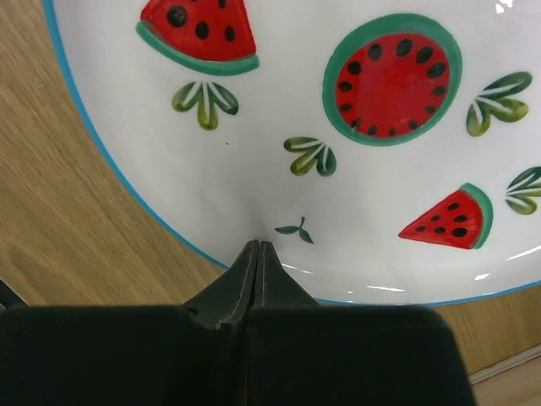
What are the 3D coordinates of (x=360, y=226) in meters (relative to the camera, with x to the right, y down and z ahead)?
(0.040, 0.010, 0.152)

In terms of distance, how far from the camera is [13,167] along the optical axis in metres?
0.131

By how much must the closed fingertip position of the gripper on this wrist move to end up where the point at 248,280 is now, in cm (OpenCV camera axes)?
(-0.1, 0.3, -5.0)

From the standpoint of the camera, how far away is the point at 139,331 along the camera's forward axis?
0.033m

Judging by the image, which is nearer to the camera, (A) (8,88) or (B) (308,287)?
(A) (8,88)

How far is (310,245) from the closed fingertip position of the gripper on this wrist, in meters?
0.025

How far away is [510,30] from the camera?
10.9cm

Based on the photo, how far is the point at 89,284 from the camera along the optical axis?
0.160 meters

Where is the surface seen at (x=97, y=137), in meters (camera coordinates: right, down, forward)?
(-0.068, -0.026, 0.127)

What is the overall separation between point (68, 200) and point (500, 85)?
0.175m

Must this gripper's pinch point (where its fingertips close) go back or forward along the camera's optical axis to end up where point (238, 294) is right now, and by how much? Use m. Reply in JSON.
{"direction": "back", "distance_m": 0.062}

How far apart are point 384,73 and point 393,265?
0.093 metres

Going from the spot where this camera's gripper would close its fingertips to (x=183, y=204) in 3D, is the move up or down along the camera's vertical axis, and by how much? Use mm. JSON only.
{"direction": "up", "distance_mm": 20}

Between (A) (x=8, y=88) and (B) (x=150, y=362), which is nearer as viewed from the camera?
(B) (x=150, y=362)

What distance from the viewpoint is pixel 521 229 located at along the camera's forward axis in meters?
0.155

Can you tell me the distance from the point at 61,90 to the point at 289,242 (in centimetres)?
11.0

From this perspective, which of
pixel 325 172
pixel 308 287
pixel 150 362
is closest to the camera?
pixel 150 362

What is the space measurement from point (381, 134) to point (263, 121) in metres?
0.046

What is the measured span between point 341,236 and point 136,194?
0.093m

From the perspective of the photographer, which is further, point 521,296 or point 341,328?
point 521,296

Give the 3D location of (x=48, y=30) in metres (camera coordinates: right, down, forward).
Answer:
(-0.076, -0.059, 0.111)

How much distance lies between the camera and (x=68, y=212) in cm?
14.2

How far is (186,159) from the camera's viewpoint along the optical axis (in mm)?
132

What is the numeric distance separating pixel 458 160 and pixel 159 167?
0.400ft

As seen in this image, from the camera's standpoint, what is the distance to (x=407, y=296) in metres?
0.170

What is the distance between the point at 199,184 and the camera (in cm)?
13.8

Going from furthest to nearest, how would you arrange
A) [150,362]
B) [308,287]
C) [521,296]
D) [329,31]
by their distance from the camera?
1. [521,296]
2. [308,287]
3. [329,31]
4. [150,362]
